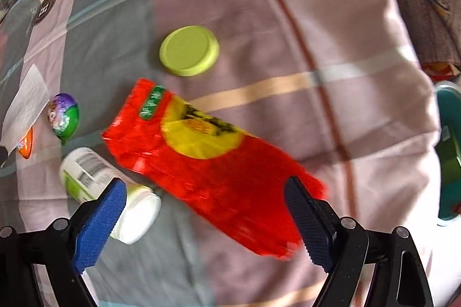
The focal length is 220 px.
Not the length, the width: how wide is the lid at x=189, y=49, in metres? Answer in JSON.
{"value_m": 0.059}
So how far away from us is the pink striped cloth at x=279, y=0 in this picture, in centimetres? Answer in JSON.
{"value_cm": 20.2}
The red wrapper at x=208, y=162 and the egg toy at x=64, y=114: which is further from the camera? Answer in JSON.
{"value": "egg toy"}
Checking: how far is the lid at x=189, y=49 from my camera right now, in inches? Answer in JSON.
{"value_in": 8.1}
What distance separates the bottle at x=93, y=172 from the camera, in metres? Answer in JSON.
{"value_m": 0.164}
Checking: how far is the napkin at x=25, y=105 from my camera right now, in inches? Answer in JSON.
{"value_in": 10.2}
